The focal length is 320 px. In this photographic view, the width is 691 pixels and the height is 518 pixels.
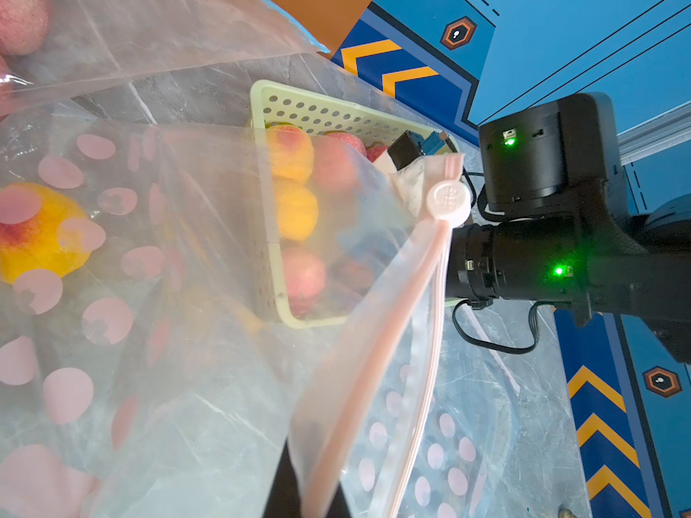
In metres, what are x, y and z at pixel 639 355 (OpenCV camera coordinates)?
(0.524, 0.164, 0.642)

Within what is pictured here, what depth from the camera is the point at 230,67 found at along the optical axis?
0.360 m

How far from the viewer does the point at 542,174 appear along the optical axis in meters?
0.213

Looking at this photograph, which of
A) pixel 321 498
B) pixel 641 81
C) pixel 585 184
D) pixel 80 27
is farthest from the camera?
pixel 641 81

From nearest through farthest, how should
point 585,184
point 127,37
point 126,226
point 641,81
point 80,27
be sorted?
point 585,184, point 126,226, point 80,27, point 127,37, point 641,81

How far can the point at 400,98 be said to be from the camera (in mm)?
583

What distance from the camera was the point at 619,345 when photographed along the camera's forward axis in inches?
26.23

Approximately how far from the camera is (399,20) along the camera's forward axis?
0.457m

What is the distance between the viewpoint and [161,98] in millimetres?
300

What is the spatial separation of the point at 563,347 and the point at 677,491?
244mm

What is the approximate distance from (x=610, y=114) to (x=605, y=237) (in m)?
0.068

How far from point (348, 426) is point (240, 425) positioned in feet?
0.750

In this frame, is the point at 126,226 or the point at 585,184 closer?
the point at 585,184

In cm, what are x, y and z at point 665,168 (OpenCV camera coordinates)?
(58.5, -15.6, 66.4)

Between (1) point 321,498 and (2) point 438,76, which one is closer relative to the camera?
(1) point 321,498

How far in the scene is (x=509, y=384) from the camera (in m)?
0.533

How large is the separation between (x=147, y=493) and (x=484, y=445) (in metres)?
0.423

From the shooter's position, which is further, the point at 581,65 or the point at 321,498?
the point at 581,65

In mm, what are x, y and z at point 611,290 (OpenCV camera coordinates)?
(144, 16, 194)

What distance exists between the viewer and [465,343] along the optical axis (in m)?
0.492

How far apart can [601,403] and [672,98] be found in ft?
1.725

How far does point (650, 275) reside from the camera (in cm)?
17.8

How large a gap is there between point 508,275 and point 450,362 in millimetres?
258
